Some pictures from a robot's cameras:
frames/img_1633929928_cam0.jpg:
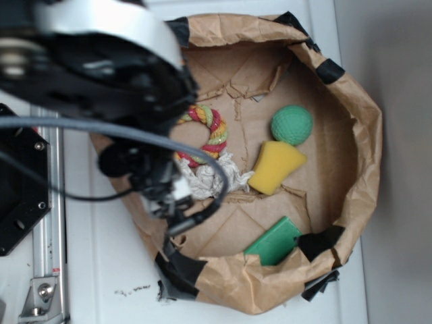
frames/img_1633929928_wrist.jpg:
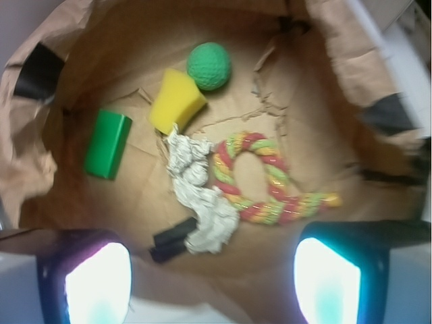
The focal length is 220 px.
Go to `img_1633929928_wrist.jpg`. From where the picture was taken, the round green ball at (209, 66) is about 188 millimetres away.
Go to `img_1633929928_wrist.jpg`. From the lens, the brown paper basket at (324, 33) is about 122 millimetres away.
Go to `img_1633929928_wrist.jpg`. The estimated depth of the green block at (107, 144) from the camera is 209 millimetres.
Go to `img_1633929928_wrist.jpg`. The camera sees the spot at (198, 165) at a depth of 184 millimetres.
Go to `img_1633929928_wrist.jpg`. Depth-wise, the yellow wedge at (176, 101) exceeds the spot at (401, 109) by 89 millimetres.
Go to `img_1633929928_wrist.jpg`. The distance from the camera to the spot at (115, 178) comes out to 216 millimetres.
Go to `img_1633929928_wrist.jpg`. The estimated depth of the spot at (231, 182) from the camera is 201 millimetres.
